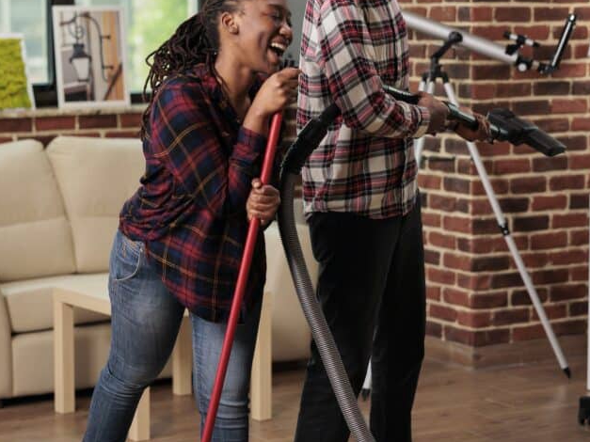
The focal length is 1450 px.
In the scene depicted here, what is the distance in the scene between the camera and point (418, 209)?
3.68 meters

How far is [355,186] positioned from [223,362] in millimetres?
615

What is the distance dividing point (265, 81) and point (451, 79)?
8.83 ft

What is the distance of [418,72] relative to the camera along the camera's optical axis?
575cm

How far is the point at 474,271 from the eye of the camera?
5.63 m

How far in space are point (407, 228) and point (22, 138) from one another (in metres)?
2.88

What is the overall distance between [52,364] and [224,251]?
2.19m

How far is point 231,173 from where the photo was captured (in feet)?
9.91

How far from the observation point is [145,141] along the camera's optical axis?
10.5 ft

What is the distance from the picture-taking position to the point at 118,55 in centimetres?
637

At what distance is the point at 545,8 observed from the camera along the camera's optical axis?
18.6 feet

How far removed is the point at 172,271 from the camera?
315 centimetres

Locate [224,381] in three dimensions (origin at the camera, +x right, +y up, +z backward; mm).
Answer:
(-154, -350, -3158)

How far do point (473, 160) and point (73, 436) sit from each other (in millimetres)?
1877

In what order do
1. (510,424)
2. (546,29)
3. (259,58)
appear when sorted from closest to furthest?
(259,58) → (510,424) → (546,29)

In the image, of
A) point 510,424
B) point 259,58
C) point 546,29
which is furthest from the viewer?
point 546,29

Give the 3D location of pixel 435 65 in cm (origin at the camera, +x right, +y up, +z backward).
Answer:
(50, 55, -512)

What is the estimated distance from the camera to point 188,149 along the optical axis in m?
3.03

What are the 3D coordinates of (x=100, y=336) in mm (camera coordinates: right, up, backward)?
(-705, -417, -5222)

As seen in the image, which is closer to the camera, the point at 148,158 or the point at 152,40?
the point at 148,158

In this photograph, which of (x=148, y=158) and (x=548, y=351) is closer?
(x=148, y=158)

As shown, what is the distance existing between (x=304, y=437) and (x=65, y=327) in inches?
65.2

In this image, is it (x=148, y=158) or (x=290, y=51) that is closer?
(x=148, y=158)
